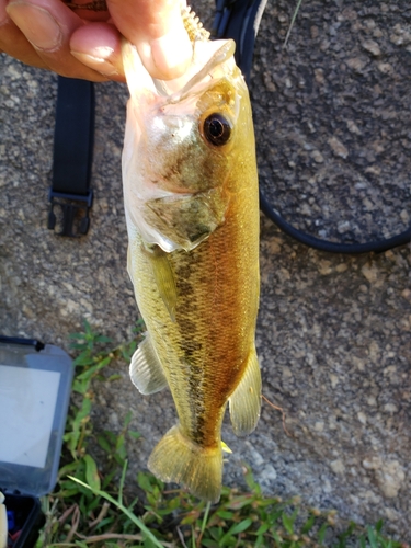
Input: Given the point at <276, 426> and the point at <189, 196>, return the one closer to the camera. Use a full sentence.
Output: Of the point at <276, 426> and the point at <189, 196>, the shallower in depth is the point at <189, 196>.
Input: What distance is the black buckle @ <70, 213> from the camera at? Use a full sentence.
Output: Measured from the camera, the black buckle @ <70, 213> is 437 millimetres away.
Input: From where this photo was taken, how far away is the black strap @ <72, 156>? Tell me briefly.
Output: The black strap @ <72, 156> sits 422 millimetres from the camera.
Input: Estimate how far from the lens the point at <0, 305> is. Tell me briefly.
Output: The point at <0, 305> is at a depth of 482 millimetres.
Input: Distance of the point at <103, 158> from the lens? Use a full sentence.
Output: The distance between the lens and the point at <103, 158> is 427 millimetres.
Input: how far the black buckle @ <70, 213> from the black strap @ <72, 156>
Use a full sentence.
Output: The direct distance between the black buckle @ <70, 213> and the black strap @ <72, 156> works out to 41 millimetres.
